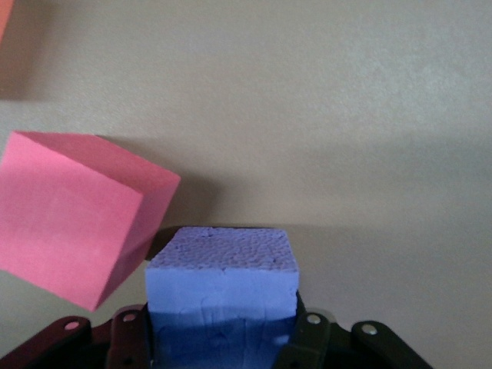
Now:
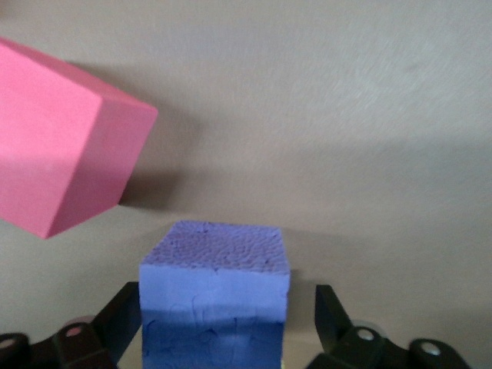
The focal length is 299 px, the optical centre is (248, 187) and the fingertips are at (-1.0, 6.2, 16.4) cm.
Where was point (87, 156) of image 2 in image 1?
[128, 239]
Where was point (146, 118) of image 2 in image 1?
[171, 188]
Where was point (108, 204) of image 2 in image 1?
[138, 262]
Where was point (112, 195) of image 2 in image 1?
[142, 256]
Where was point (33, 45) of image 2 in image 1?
[70, 128]
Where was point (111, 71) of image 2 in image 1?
[138, 143]
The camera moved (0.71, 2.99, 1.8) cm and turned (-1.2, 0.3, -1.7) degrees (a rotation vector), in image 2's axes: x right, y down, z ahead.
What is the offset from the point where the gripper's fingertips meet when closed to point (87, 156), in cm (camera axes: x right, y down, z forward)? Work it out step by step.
Match in image 1: (128, 239)
Lens distortion: small
Without the rotation = (128, 239) rotated by (1.2, -0.3, 1.7) degrees = (125, 229)
Shift in y = 229 − 156 = 73 px
Pixels from centre = 229 − 187 = 42 px
Depth = (focal length × move down − pixels from centre × move ahead) ÷ shift = (299 × 2.99 − 42 × 1.8) ÷ 73 = (894.01 − 75.6) ÷ 73 = 818.41 ÷ 73 = 11.2 cm
Right of the camera = (x − centre x) × depth ÷ focal length = (87 − 248) × 11.2 ÷ 299 = -6.0 cm
Down from the camera = (y − centre y) × depth ÷ focal length = (156 − 187) × 11.2 ÷ 299 = -1.2 cm
Offset = (right, down, depth) − fingertips = (-6.0, -1.2, 11.2) − (-1.0, 6.2, 16.4) = (-5.0, -7.4, -5.2) cm
Between the fingers? no
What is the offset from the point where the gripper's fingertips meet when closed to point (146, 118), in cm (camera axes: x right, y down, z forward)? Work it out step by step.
Match in image 1: (171, 188)
Lens distortion: small
Without the rotation = (171, 188) rotated by (1.2, -0.3, 1.7) degrees = (169, 179)
Shift in y = 179 − 118 = 61 px
Pixels from centre = 179 − 187 = -8 px
Depth = (focal length × move down − pixels from centre × move ahead) ÷ shift = (299 × 2.99 − (-8) × 1.8) ÷ 61 = (894.01 − (-14.4)) ÷ 61 = 908.41 ÷ 61 = 14.9 cm
Right of the camera = (x − centre x) × depth ÷ focal length = (146 − 248) × 14.9 ÷ 299 = -5.1 cm
Down from the camera = (y − centre y) × depth ÷ focal length = (118 − 187) × 14.9 ÷ 299 = -3.4 cm
Offset = (right, down, depth) − fingertips = (-5.1, -3.4, 14.9) − (-1.0, 6.2, 16.4) = (-4.1, -9.6, -1.5) cm
Between the fingers? no
